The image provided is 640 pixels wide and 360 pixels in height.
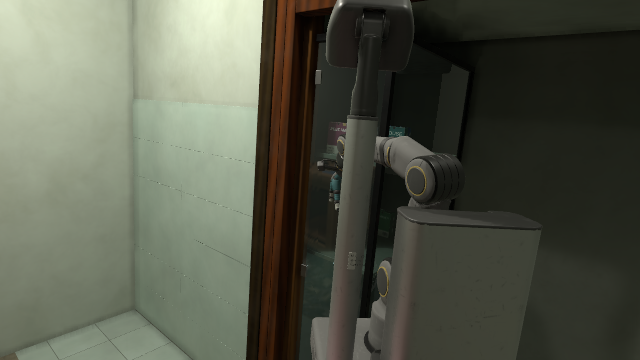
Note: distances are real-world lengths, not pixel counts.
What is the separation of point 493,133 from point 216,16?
1.361 meters

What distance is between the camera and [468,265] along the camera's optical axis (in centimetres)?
51.4

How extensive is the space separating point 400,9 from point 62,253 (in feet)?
7.157

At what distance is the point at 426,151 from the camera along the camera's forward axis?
0.686 m

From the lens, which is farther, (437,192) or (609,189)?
(609,189)

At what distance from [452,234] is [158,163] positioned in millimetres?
1816

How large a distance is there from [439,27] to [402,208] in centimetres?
124.0

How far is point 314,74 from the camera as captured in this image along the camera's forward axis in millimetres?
1299

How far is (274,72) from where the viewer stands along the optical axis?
4.306 ft

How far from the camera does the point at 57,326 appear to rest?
1.986 m

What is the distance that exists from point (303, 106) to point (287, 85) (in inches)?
3.71

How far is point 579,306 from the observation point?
1516 millimetres

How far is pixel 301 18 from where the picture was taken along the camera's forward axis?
49.29 inches

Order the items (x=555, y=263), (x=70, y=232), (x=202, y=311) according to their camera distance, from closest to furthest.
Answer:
(x=555, y=263)
(x=202, y=311)
(x=70, y=232)

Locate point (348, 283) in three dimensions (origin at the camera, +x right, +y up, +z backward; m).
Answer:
(0.050, -0.182, -0.625)

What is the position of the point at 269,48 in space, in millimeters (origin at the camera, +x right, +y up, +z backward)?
(-187, 486, -1309)

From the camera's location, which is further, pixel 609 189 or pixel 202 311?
pixel 202 311

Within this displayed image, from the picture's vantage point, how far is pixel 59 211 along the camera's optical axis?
189.8 cm

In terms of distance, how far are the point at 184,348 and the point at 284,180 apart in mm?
1273

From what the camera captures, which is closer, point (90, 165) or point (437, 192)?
point (437, 192)

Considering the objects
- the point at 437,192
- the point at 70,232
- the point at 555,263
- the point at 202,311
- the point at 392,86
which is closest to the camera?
the point at 437,192

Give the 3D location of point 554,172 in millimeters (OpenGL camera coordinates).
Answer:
(1013, 32, -1531)

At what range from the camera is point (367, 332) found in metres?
0.859
